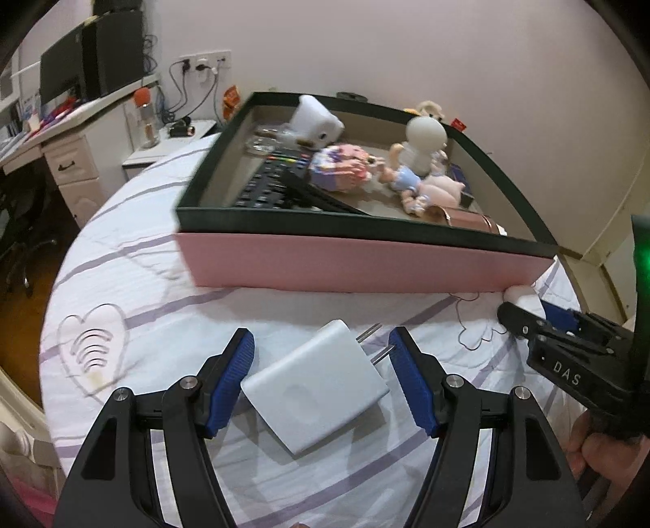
> Distance from camera: which is greater, the surface at (368, 425) or the surface at (261, 159)?
surface at (261, 159)
> Is the surface at (409, 192) in excess of 10 cm from the lens? Yes or no?
yes
> Which sits in front relative to the camera, the surface at (454, 341) or the surface at (377, 220)?
surface at (377, 220)
> How distant is the surface at (364, 245) from the surface at (243, 477) in cm?
12.7
> What's the depth of the surface at (364, 245) in this frame in cm?
12.1
> Can you tell how far the surface at (243, 477) is from the camera in cm?
8.1
> Estimate, in the real 3D scene, the distance from the surface at (409, 192) to the surface at (261, 159). Answer in cm.
14.9
